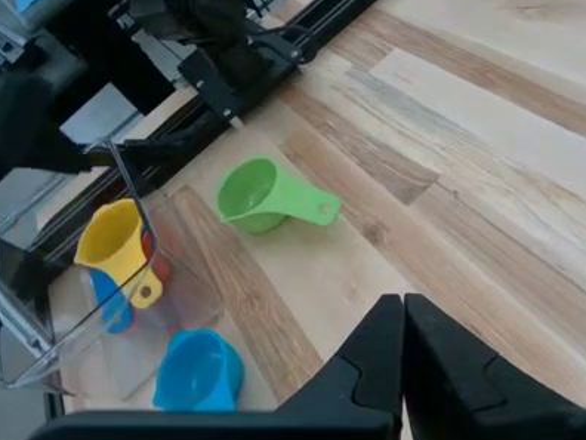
> Work out how far the spot at pixel [462, 2] is from the camera's viewpoint. Use millimetres. Number only.
518
> depth from camera for the spot at pixel [345, 165]
Use millimetres. Number only.
469
> Is the spot at pixel [116, 95] or the spot at pixel [561, 427] the nearer one?
spot at pixel [561, 427]
> Which object, the spot at pixel [167, 188] or the spot at pixel [372, 317], has more distance to the camera?
spot at pixel [167, 188]
> the camera and the spot at pixel [385, 79] less than 1000 mm apart?
Yes
